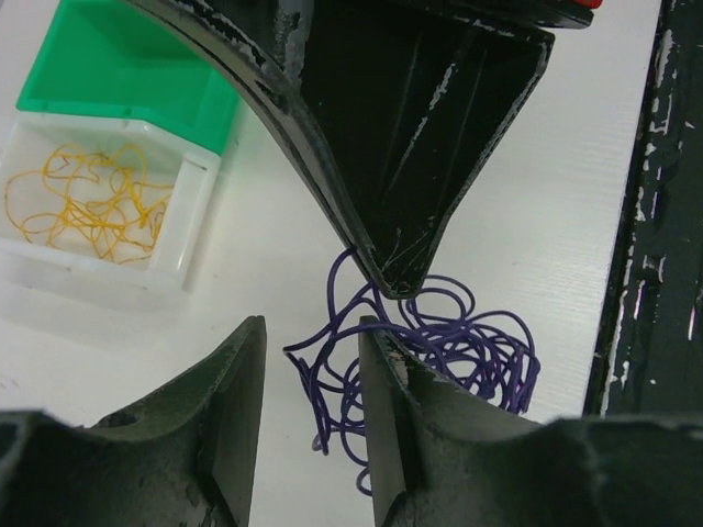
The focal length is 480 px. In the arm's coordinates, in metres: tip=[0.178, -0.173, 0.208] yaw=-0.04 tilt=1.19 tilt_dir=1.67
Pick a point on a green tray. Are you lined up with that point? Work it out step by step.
Green tray: at (113, 68)
Where the gripper would land if it went straight down: (405, 368)
Gap right in the image ≈ -0.272 m
Gap up in the image ≈ 0.302 m
Image right, in the arm's axes = (cos(yaw), sin(yaw)) = (cos(-0.04), sin(-0.04)) = (0.999, -0.040)
Image up, in the arm's axes = (-sin(yaw), cos(yaw)) = (0.040, 0.999)
Move = gap right * image right + gap up * image up = -0.272 * (0.999, -0.040) + 0.302 * (0.040, 0.999) = (-0.260, 0.313) m
Target = tip + move = (0.178, -0.173) + (-0.260, 0.313) = (-0.082, 0.140) m
Distance to move = sqrt((-0.260)^2 + 0.313^2) = 0.407 m
Lined up (within 0.02 m)? 0.407 >= 0.02, so no
